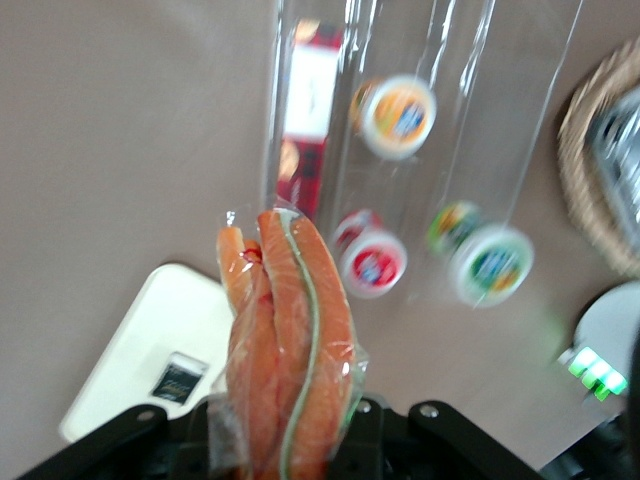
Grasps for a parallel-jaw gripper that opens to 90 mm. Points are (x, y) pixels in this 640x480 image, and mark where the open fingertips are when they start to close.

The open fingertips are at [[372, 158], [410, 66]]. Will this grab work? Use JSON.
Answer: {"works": true}

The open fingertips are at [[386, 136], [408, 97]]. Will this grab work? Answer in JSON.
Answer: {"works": false, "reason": "too_narrow"}

